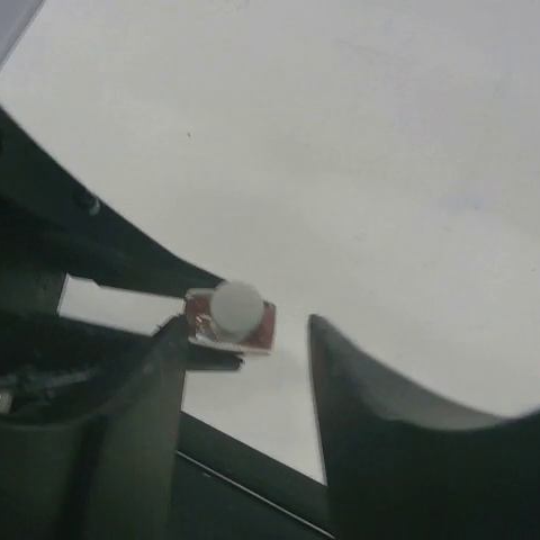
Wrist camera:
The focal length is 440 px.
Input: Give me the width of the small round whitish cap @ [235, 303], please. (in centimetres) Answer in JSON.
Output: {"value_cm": 1.9}
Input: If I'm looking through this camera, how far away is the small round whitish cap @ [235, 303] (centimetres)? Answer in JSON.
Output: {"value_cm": 15.7}
